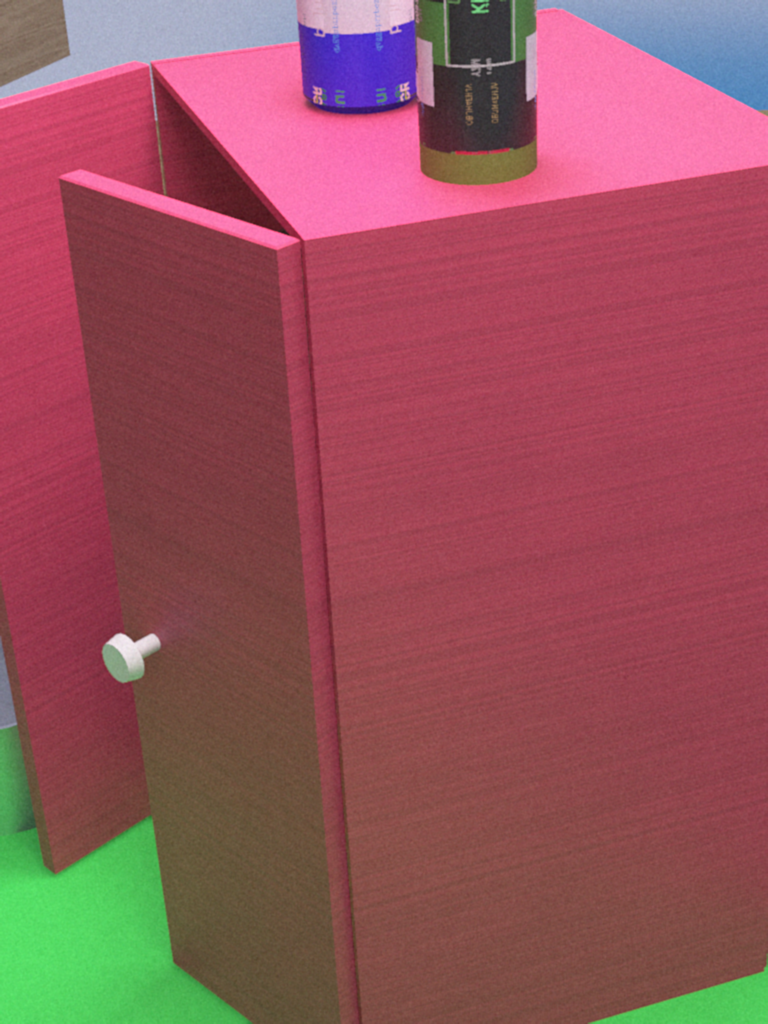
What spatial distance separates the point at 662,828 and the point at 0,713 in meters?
0.598

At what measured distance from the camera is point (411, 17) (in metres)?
0.912

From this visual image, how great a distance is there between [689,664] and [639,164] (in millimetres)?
285

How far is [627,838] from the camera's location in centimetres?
100.2

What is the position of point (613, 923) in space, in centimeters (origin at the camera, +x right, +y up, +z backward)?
(13.8, -24.7, -103.1)

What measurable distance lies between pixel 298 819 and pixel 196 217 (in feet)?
1.109

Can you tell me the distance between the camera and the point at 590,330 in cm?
83.3

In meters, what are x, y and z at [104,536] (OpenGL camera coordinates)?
(-0.185, -0.016, -1.137)

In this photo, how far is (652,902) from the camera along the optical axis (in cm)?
103.4

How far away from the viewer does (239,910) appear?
1.029 m

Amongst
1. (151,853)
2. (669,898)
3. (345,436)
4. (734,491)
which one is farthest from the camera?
(151,853)

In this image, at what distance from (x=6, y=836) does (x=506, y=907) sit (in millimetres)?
428

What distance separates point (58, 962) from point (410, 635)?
16.23 inches

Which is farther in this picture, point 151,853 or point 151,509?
point 151,853

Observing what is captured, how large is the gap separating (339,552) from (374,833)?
0.595 feet

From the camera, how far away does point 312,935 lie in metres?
0.977

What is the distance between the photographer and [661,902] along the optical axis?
40.80 inches

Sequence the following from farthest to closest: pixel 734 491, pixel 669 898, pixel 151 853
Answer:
pixel 151 853 > pixel 669 898 > pixel 734 491

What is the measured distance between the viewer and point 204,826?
40.13 inches

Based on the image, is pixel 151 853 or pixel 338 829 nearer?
pixel 338 829

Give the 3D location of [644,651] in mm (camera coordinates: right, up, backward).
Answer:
(143, -76, -939)

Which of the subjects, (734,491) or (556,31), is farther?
(556,31)

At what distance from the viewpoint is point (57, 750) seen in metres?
1.168
